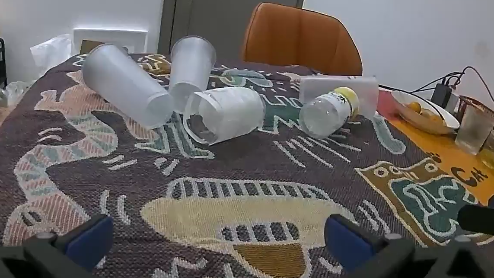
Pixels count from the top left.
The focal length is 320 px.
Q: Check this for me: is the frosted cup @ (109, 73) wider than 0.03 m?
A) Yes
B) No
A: A
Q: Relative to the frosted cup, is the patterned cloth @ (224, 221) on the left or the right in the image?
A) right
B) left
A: A
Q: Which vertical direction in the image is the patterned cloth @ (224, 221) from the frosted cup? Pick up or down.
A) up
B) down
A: B
